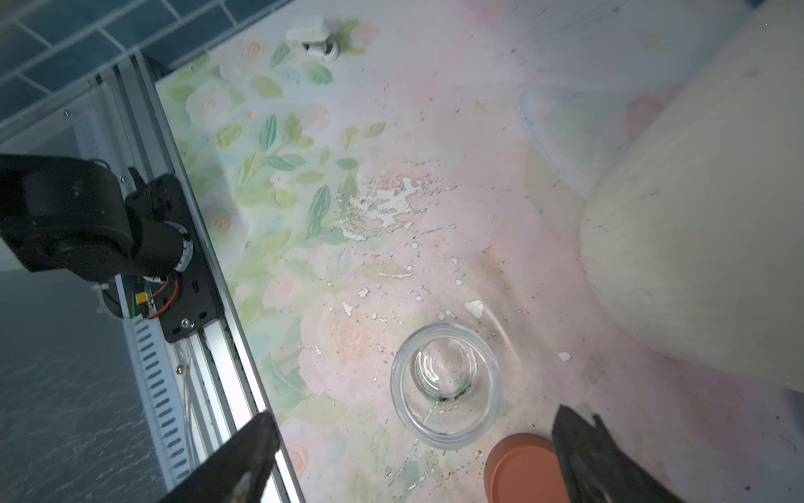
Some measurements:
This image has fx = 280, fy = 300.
gripper has to go left to reach the reddish-brown lid seen at x=523, y=472? No
How much does the wrist need to advance for the fingertips to be even with the reddish-brown lid seen at x=523, y=472, in cm? Roughly is fine. Approx. 9 centimeters
